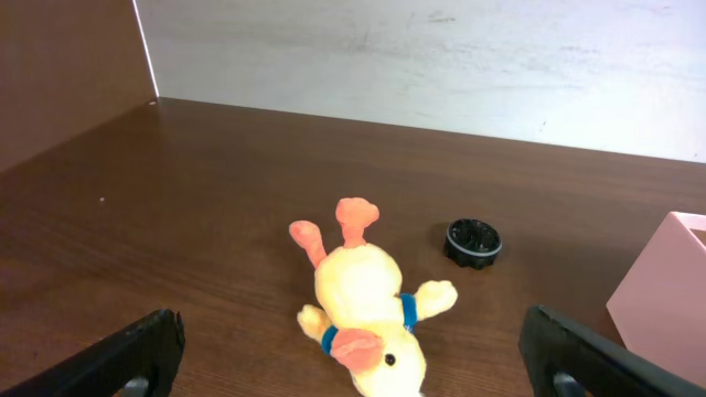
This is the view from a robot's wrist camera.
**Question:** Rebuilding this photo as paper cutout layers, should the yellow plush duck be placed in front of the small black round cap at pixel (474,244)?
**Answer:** yes

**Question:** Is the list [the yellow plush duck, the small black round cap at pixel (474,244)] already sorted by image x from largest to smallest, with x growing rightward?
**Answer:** no

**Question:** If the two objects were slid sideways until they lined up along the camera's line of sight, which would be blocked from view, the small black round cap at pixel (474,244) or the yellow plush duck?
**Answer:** the small black round cap

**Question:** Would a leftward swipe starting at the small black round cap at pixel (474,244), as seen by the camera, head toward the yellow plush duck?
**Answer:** yes

